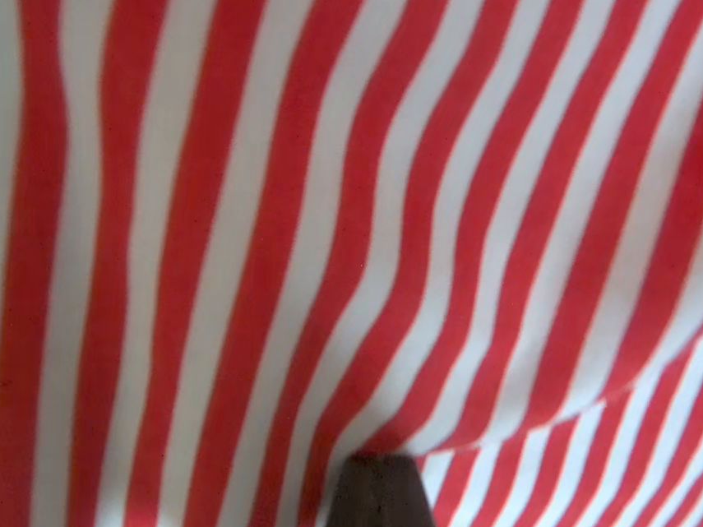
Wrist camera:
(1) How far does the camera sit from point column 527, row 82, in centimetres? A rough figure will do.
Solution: 7 centimetres or so.
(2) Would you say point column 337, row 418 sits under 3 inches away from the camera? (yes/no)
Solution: no
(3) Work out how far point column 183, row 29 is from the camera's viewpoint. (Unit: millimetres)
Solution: The depth is 63 millimetres.
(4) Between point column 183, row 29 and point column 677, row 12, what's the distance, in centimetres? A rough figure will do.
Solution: Roughly 7 centimetres in a straight line.
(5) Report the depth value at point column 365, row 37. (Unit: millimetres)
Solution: The depth is 67 millimetres.
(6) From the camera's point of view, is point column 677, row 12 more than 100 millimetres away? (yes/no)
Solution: no
